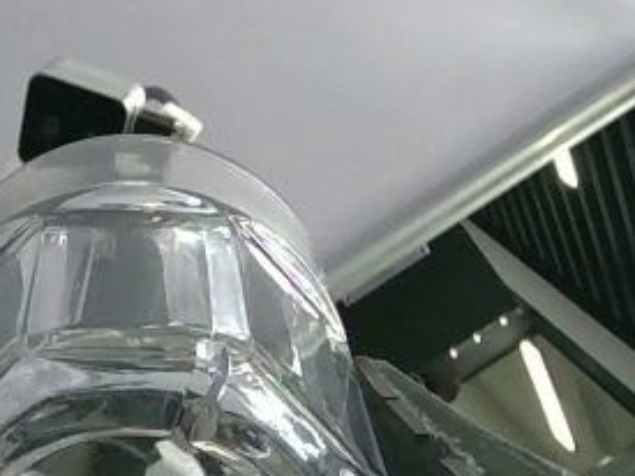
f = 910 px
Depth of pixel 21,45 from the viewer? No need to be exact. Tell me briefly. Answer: Close to 697 mm.
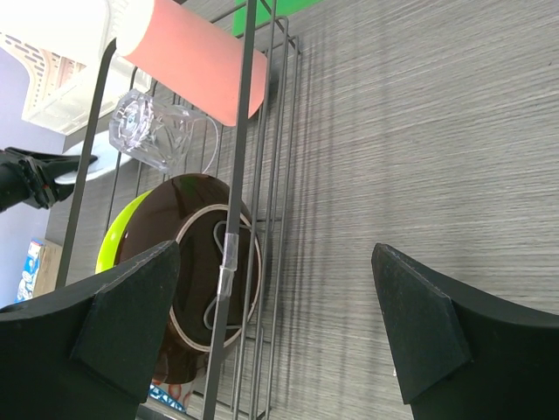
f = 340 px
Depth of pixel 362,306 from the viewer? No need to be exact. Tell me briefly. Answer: Close to 270 mm.
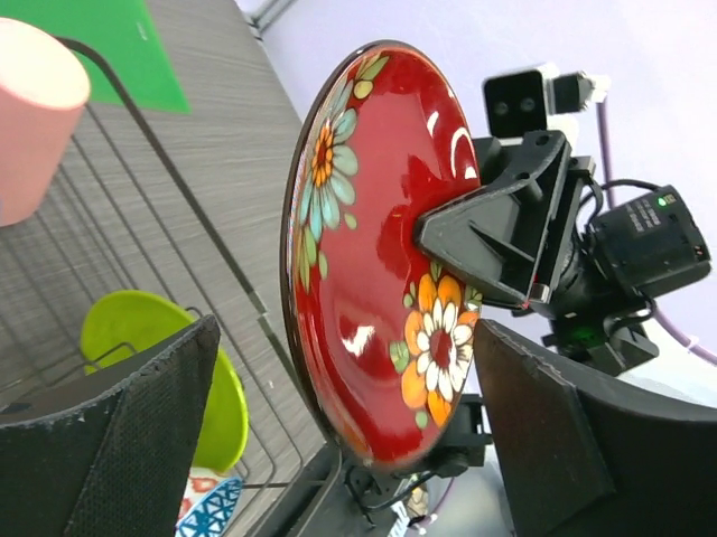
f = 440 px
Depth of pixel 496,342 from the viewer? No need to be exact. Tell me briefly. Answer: Close to 121 mm.
